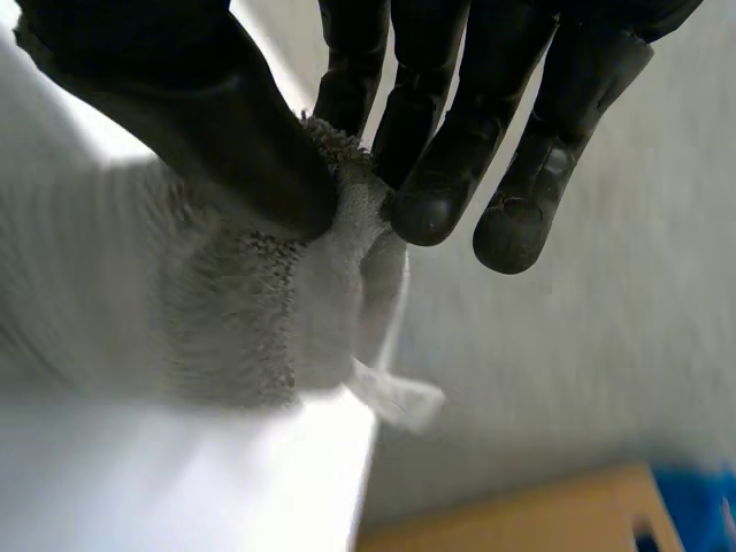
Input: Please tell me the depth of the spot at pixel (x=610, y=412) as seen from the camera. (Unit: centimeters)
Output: approximately 77.9 cm
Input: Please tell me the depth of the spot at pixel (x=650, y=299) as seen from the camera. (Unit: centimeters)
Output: approximately 66.6 cm
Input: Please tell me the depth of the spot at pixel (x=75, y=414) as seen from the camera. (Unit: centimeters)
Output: approximately 18.5 cm
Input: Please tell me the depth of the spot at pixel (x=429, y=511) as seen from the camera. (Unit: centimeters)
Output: approximately 98.2 cm
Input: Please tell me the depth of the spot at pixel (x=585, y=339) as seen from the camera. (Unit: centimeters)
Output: approximately 71.8 cm
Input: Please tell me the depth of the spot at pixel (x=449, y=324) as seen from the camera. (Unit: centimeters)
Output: approximately 75.0 cm
